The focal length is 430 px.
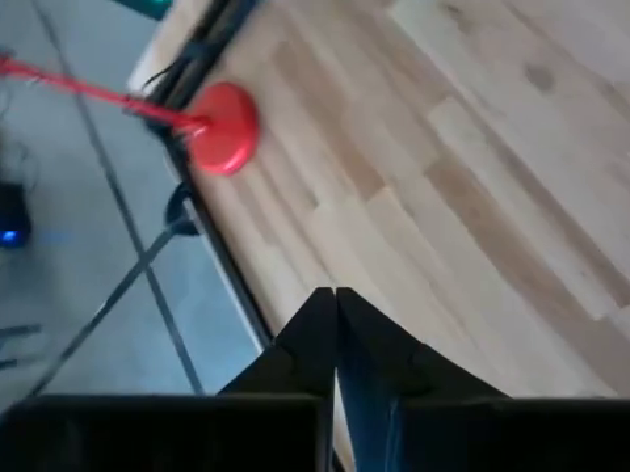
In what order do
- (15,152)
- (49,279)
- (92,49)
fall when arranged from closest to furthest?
(92,49) → (49,279) → (15,152)

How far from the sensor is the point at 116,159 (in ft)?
8.742

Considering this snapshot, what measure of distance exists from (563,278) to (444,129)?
8.18 inches

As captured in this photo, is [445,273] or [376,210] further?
[376,210]

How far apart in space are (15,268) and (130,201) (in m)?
1.806

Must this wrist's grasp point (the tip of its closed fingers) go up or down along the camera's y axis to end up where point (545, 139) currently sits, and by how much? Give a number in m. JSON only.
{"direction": "up", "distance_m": 0.119}

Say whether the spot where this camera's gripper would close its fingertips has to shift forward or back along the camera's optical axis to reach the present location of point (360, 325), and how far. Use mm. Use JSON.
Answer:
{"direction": "back", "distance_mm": 27}

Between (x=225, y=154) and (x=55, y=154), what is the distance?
314.4cm

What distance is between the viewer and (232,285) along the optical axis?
0.683 meters

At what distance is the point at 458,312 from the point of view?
49.0 centimetres

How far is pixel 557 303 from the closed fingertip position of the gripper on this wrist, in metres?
0.403

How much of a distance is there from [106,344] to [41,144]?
1.801 metres

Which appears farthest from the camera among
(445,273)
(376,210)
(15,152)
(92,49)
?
(15,152)

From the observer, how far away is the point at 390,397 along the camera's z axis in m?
0.064

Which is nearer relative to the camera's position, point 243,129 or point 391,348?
point 391,348

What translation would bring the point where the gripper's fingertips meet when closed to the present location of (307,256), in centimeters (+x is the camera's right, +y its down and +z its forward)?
(-1.8, 1.0, 50.8)

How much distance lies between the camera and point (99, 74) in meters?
2.817

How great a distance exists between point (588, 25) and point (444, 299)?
313 millimetres

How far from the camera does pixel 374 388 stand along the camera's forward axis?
0.072m

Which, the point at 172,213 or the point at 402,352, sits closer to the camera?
the point at 402,352

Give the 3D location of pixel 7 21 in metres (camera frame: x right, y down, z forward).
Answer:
(-2.802, -1.954, 3.760)

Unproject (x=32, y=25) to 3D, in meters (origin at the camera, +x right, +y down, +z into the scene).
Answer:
(-2.354, -1.753, 3.444)

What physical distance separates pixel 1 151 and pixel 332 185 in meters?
4.385

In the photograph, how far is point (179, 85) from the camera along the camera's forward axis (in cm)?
77.6

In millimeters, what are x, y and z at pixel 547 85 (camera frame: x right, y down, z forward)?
(238, -154, 441)

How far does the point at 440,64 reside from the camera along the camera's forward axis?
507mm

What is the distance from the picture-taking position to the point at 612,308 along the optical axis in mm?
406
